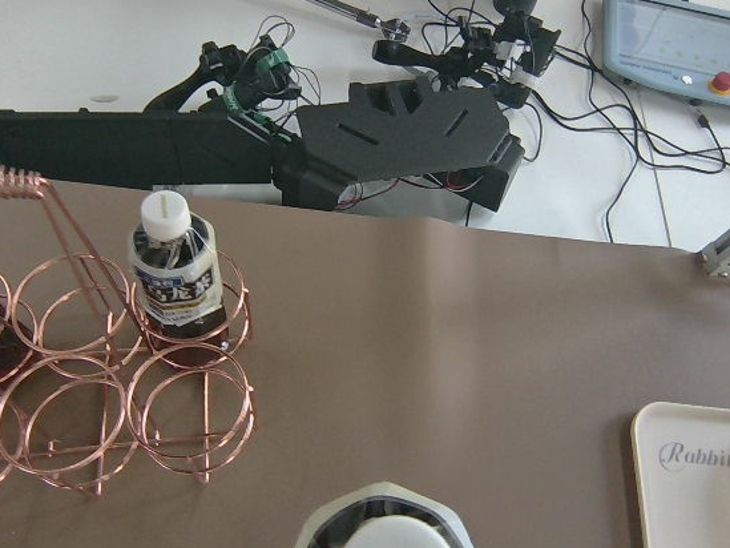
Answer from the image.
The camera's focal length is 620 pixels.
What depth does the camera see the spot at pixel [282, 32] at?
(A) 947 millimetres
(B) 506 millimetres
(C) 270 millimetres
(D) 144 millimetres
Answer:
A
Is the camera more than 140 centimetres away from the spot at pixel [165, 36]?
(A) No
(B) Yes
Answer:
A
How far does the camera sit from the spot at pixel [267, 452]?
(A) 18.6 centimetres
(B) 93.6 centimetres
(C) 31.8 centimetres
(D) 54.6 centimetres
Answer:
D
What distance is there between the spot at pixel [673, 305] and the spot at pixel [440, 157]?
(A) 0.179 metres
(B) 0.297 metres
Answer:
B
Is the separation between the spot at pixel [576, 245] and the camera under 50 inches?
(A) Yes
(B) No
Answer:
A
